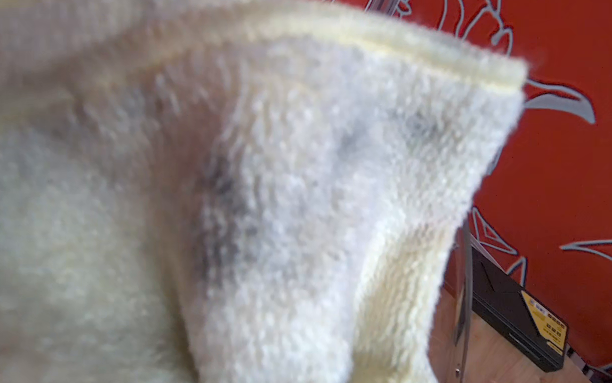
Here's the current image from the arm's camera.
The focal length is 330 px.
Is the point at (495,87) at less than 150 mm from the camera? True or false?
true
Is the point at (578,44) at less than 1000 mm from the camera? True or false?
true
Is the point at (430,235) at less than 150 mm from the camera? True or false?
true
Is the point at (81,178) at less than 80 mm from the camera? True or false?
true
